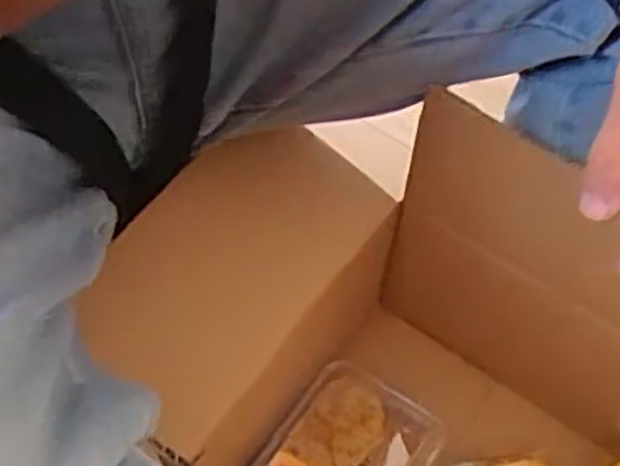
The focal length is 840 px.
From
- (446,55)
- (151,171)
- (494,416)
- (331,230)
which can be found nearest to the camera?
(446,55)

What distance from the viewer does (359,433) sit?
26.83 inches

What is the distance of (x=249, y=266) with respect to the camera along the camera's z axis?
651mm

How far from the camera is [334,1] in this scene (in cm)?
46.1

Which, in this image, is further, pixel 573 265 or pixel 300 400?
pixel 300 400

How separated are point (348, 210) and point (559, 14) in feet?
0.835

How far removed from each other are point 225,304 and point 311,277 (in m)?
0.068

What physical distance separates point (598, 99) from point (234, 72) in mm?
210

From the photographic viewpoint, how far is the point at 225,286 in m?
0.649

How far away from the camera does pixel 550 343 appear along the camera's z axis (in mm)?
634

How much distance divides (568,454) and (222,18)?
548 millimetres

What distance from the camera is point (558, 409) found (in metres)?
0.675

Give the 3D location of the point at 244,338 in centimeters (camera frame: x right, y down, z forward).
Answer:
(-5.0, 8.0, 63.8)

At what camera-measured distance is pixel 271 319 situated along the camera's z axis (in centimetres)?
64.3

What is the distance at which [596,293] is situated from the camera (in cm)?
56.3

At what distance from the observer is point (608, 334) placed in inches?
23.18

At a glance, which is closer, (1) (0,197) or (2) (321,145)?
(1) (0,197)

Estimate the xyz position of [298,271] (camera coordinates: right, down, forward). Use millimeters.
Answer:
(-9, 30, 651)

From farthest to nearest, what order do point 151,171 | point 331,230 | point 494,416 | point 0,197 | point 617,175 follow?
1. point 494,416
2. point 331,230
3. point 151,171
4. point 0,197
5. point 617,175

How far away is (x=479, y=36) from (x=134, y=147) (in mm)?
215

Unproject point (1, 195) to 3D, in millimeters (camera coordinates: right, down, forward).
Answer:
(-150, -18, 418)

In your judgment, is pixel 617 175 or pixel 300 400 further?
pixel 300 400

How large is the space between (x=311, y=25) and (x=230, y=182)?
210 millimetres
